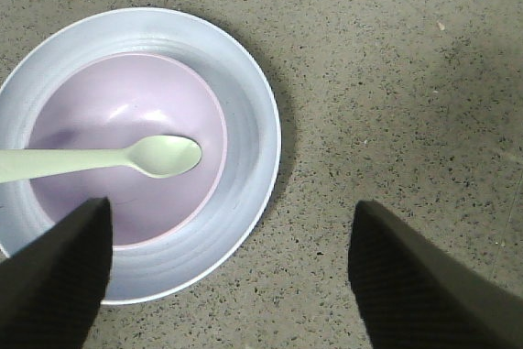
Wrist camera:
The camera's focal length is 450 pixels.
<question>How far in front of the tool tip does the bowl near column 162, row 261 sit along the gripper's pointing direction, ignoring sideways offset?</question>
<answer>0.159 m</answer>
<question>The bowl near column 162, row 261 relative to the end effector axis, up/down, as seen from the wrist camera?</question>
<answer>down by 0.137 m</answer>
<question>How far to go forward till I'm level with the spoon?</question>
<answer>0.200 m</answer>
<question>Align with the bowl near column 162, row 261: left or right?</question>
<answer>left</answer>
